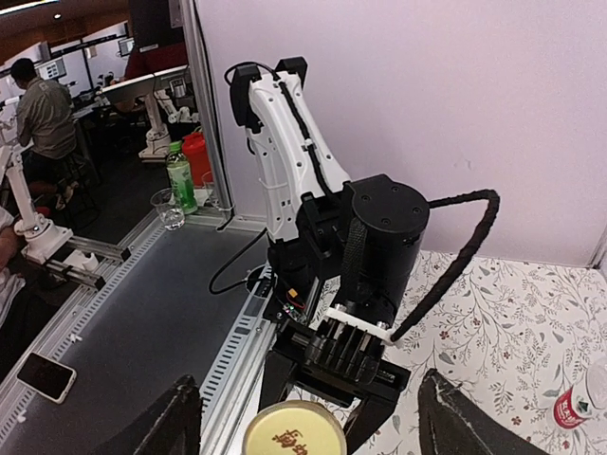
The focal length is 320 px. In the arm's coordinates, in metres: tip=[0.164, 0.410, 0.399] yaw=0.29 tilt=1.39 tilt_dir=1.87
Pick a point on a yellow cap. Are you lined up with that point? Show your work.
Yellow cap: pixel (291, 427)
Spot straight below the gripper: (309, 393)
Offset right in the picture: about -0.005 m
Offset up in the picture: about -0.013 m
Picture right, in the arm's axes = (cos(yaw), sin(yaw)) = (cos(0.29), sin(0.29)) = (0.958, 0.286)
Picture up, in the arm's axes = (-sin(yaw), cos(yaw)) = (-0.286, 0.958)
Move = offset right * picture right + offset up * picture up = -0.005 * (0.958, 0.286) + (-0.013) * (-0.286, 0.958) = (-0.001, -0.014) m
Target = tip + move = (0.164, 0.410) + (-0.001, -0.014) = (0.163, 0.396) m
Length of the move = sqrt((-0.001)^2 + (-0.014)^2) = 0.014 m
Lined up (within 0.02 m)? 0.014 < 0.02, so yes
